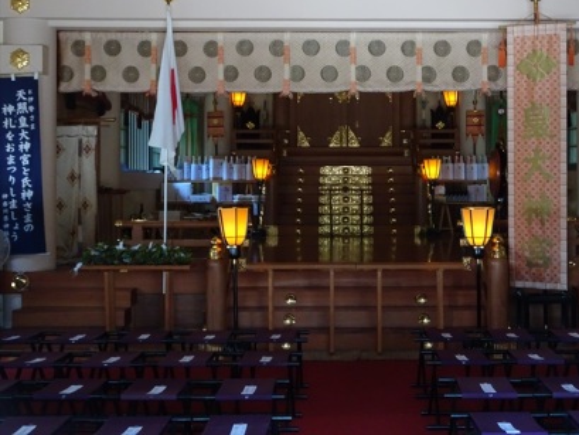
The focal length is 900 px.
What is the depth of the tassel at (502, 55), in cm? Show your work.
Edge pixels: (502, 39), (502, 69)
Physical size ≈ 26.4 cm
Size in the image = 69 - 39 = 30 px
Distance = focal length * physical size / size in the image = 900 * 26.4 / 30 = 792.0 cm
